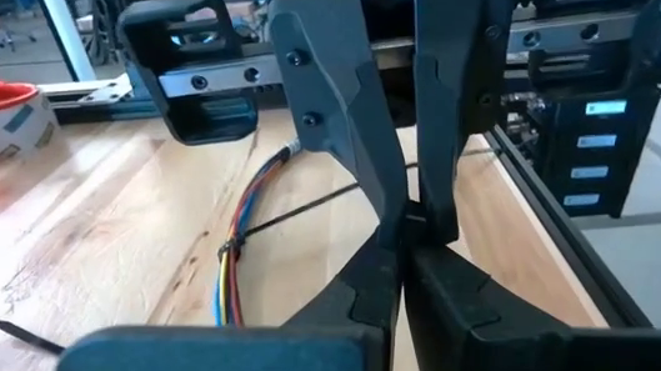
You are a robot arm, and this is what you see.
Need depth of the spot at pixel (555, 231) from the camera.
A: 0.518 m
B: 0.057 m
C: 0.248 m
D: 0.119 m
C
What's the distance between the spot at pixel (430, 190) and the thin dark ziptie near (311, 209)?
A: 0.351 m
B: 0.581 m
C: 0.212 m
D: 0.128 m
C
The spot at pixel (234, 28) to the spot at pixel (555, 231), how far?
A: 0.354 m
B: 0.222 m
B
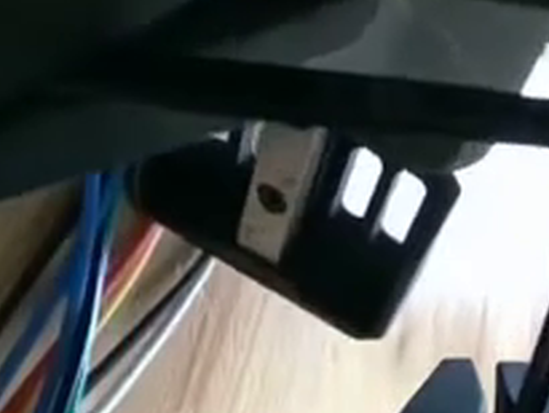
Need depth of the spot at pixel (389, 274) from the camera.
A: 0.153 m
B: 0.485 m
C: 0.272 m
A
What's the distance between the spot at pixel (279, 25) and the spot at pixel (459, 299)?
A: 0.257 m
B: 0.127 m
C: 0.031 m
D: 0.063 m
A
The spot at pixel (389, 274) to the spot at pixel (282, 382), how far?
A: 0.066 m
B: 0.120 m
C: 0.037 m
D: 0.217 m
A
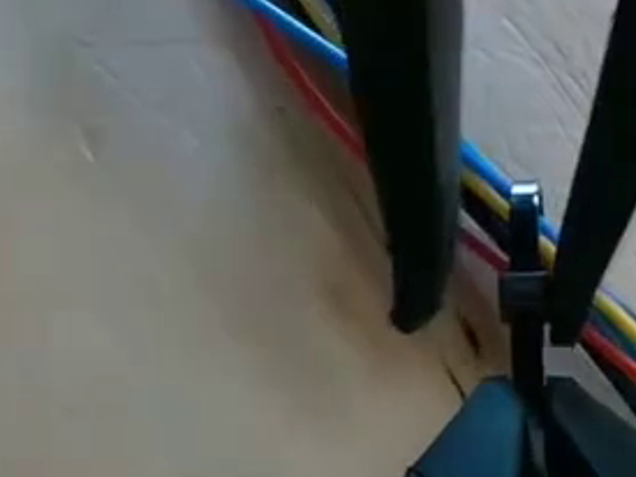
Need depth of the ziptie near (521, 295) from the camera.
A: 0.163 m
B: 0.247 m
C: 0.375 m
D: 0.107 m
D
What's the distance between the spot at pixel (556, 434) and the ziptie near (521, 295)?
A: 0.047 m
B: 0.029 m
B
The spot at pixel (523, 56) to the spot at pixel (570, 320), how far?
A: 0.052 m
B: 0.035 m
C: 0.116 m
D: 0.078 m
D
